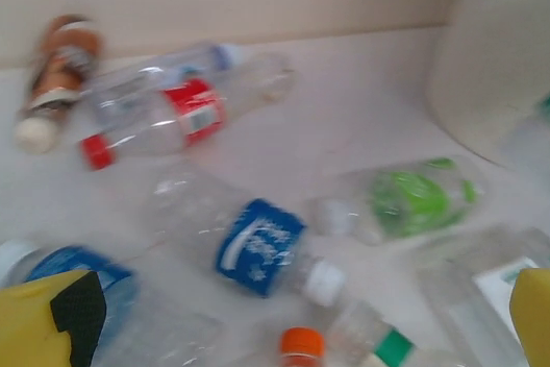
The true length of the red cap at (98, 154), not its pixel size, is 1.2 inches.
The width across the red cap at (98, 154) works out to 0.8 inches.
